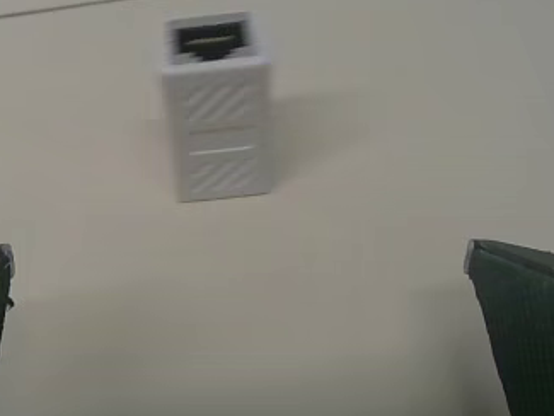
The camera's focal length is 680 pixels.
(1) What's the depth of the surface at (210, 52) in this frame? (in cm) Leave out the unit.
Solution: 12.6
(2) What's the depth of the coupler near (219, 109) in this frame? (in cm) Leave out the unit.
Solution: 12.6
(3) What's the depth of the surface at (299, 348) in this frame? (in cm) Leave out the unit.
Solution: 11.5
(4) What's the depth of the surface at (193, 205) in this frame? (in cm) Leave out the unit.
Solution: 14.2
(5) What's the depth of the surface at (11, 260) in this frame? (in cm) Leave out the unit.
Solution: 9.4
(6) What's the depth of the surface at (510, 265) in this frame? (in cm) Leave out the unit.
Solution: 9.3
